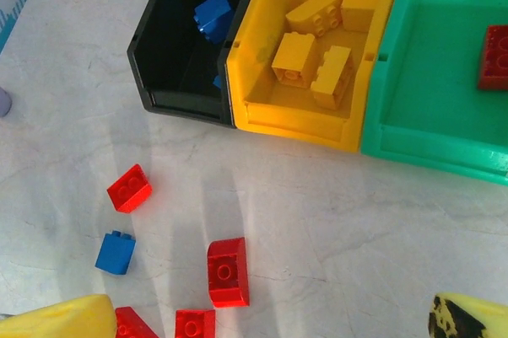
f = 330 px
If you spun the picture half a turn, which of the yellow brick at <334, 75> or the blue brick at <115, 254> would sit lower in the frame? Format: JSON
Answer:
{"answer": "the yellow brick"}
Compared with the yellow brick at <334, 75>, does the blue brick at <115, 254> have more room between it and the photo's bottom edge? Format: JSON
Answer:
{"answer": "no"}
For a person standing opposite the camera and facing it, which side of the blue brick at <115, 254> is the yellow brick at <334, 75> on from their point of view, right or left? Format: JSON
Answer:
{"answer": "left"}
To bring the blue brick at <115, 254> and the gripper together by moving only the gripper, which way should it go in the camera view: left or right? Format: JSON
Answer:
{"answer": "left"}
